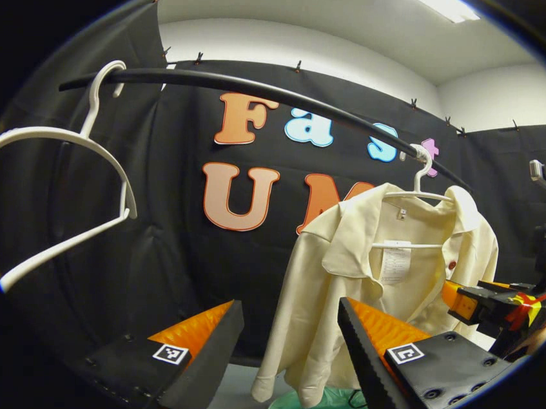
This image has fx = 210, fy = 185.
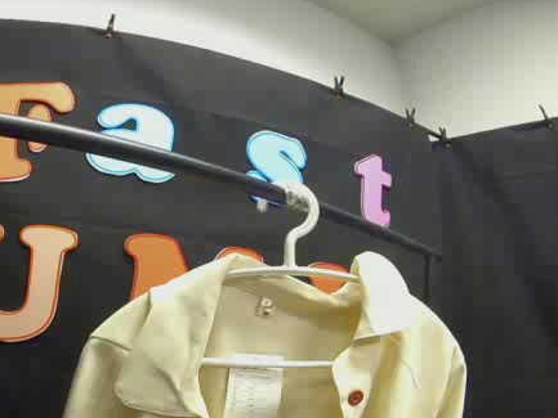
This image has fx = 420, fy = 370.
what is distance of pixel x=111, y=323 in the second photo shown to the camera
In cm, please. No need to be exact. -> 35 centimeters
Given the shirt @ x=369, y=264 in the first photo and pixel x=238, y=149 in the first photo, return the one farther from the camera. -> pixel x=238, y=149 in the first photo
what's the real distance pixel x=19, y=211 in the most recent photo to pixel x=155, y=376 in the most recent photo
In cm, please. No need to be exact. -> 72 centimeters
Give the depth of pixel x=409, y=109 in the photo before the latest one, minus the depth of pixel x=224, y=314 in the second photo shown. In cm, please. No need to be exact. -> 63 centimeters
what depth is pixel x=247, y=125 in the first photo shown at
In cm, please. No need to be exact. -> 90 centimeters
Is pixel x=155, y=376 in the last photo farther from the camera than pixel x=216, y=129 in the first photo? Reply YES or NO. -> NO
